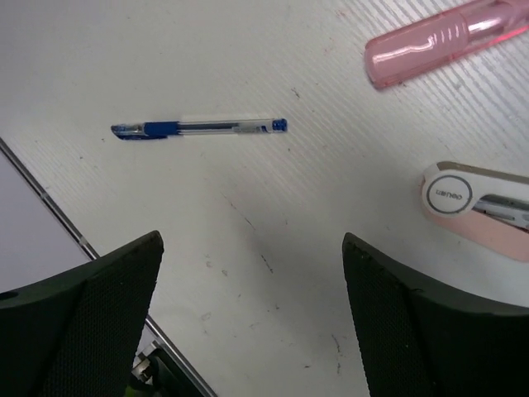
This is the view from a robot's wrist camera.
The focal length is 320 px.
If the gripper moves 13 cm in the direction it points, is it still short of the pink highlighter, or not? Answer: Nope.
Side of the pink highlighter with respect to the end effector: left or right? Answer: right
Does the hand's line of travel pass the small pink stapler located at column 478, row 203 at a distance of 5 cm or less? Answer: Nope.
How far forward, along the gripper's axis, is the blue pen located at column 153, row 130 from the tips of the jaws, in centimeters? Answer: 12.0
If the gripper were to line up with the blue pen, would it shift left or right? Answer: left
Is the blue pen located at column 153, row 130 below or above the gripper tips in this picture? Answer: Above.
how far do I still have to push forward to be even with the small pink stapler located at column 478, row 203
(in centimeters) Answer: 2.5
